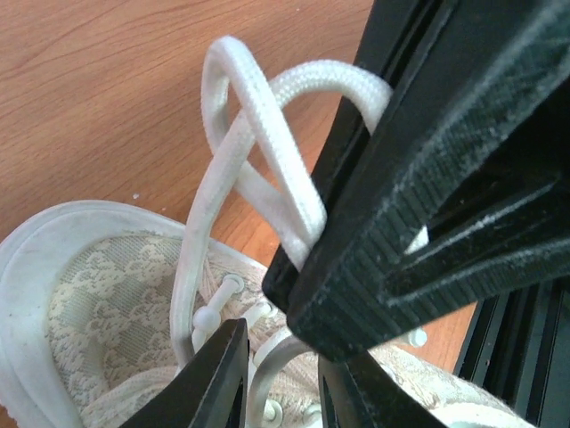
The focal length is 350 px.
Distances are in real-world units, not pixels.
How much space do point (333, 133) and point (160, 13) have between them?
10.29 inches

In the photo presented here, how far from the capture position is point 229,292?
0.432 feet

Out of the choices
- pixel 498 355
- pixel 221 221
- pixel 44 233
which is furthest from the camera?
pixel 498 355

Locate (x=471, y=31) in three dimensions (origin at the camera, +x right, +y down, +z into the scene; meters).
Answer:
(0.025, -0.024, 0.045)

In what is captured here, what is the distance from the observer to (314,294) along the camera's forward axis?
0.053 metres

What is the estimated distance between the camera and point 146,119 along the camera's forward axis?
0.217 metres

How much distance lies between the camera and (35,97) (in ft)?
0.658

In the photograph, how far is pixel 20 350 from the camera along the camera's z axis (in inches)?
4.28

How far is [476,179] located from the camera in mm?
78

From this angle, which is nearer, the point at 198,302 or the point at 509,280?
the point at 509,280

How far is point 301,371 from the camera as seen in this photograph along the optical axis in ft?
0.373

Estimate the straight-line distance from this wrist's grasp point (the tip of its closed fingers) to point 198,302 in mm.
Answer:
50

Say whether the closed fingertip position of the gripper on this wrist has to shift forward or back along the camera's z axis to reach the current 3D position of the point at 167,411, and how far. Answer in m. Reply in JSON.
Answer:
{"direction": "back", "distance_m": 0.040}

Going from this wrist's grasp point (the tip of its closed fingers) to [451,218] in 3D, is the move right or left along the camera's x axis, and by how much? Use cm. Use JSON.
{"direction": "right", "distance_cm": 3.3}

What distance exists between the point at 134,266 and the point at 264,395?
68mm

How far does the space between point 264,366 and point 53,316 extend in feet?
0.236

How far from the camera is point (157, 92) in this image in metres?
0.229

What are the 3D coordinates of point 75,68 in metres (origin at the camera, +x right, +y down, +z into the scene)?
(-0.130, -0.093, 0.218)

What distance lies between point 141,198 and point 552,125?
183mm

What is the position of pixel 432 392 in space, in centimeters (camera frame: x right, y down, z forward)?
(5.0, 5.9, 11.5)

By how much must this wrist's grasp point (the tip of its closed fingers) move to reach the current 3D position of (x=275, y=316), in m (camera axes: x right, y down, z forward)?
(-0.003, 0.003, 0.036)

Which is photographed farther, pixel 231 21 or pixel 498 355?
pixel 231 21

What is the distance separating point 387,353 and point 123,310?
0.101 metres

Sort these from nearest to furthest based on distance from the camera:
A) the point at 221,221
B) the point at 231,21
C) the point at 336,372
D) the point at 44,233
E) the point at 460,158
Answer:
1. the point at 460,158
2. the point at 336,372
3. the point at 44,233
4. the point at 221,221
5. the point at 231,21

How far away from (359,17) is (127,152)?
27.1cm

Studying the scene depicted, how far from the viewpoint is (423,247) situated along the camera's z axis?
0.063 m
